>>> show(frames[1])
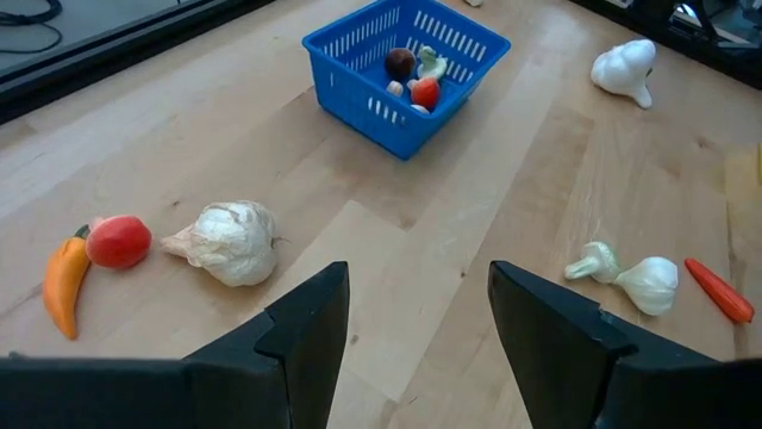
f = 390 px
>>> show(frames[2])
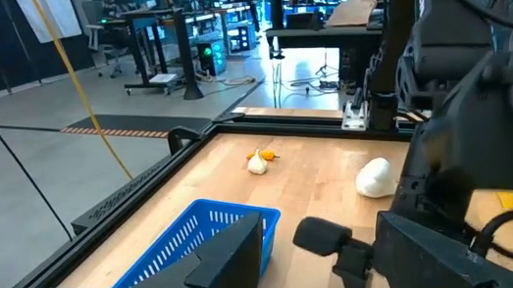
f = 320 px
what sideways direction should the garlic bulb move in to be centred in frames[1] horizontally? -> Right
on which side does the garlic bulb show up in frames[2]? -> Right
